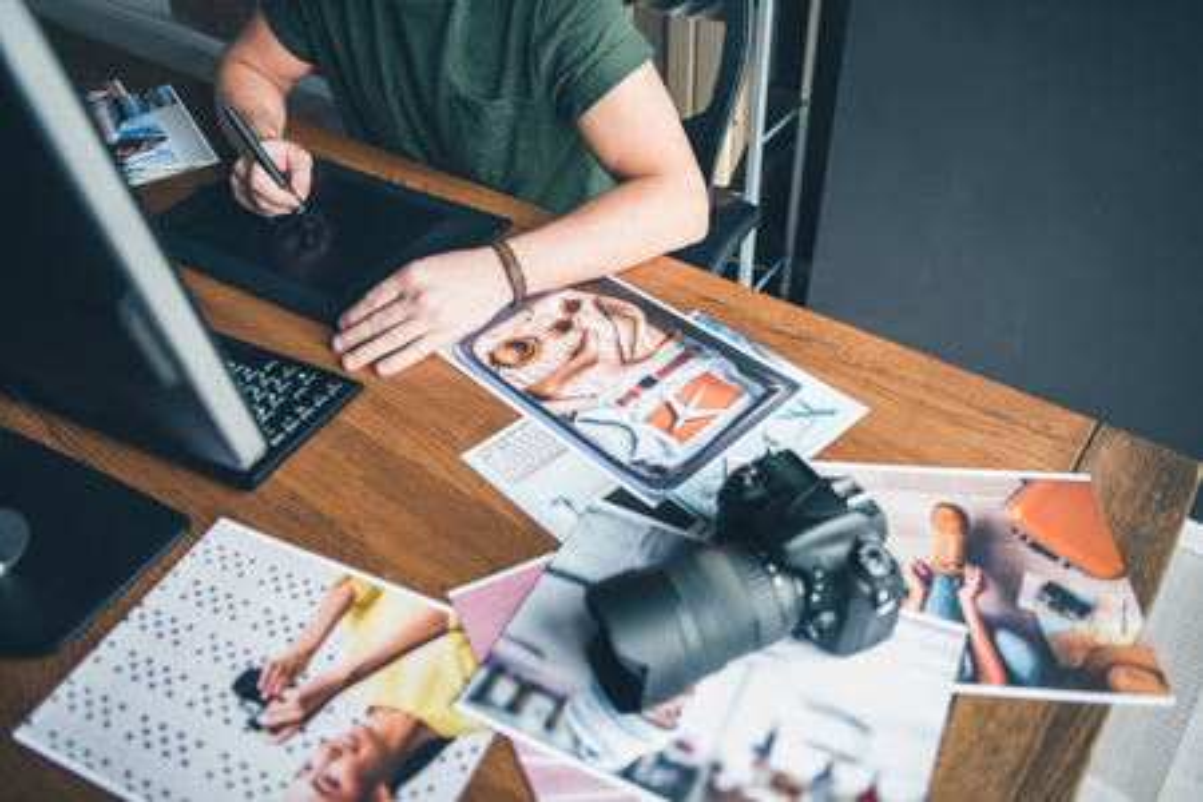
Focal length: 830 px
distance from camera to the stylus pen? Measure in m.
0.827 m
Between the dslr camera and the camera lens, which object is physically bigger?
The dslr camera
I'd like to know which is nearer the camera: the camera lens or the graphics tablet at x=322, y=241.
The camera lens
